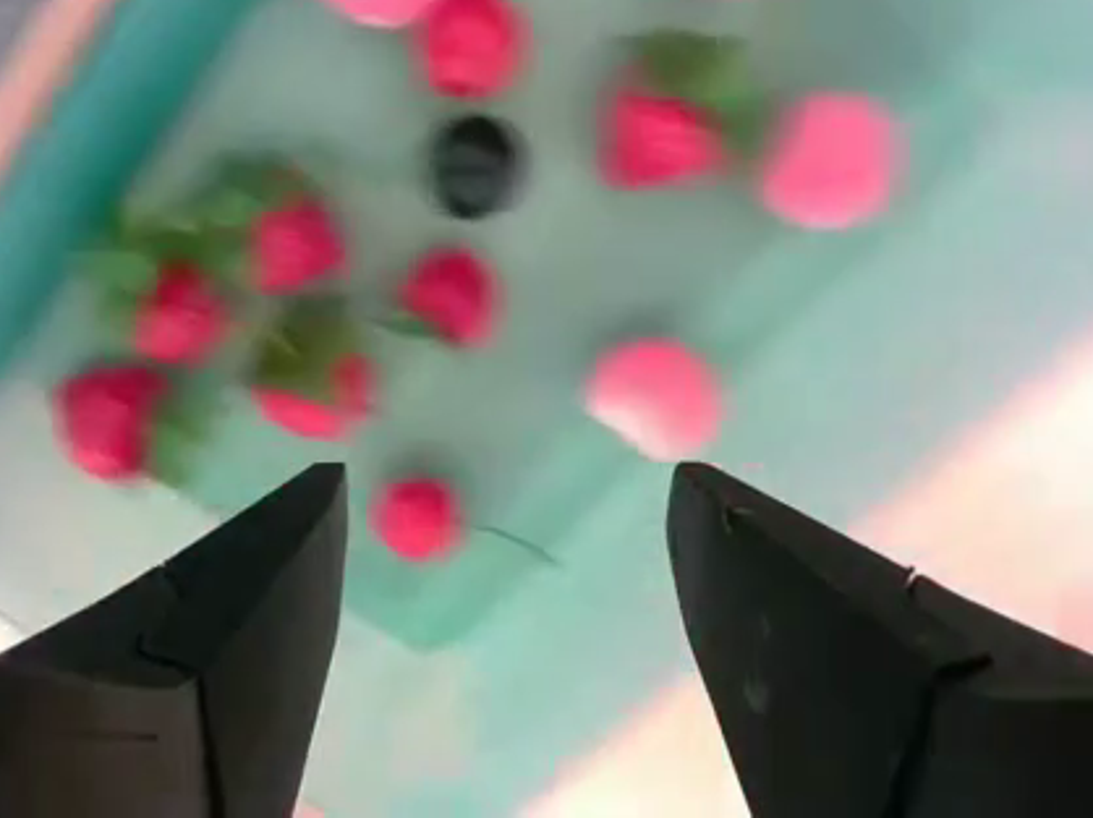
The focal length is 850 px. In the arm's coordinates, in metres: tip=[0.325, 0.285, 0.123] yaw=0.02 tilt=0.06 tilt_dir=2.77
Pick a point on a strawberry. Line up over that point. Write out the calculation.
Strawberry: at (448, 294)
Where the gripper would land: (499, 273)
Offset right in the picture ≈ -0.013 m
Offset up in the picture ≈ -0.004 m
Picture right, in the arm's axes = (cos(yaw), sin(yaw)) = (cos(0.02), sin(0.02)) = (1.000, 0.020)
Picture up, in the arm's axes = (-sin(yaw), cos(yaw)) = (-0.020, 1.000)
Move = offset right × picture right + offset up × picture up = -0.013 × (1.000, 0.020) + (-0.004) × (-0.020, 1.000) = (-0.013, -0.004) m
New position = tip + move = (0.325, 0.285) + (-0.013, -0.004) = (0.312, 0.281) m
Distance to move = √((-0.013)² + (-0.004)²) = 0.014 m
Lined up before the move (within 0.02 m)? 0.014 < 0.02, so yes
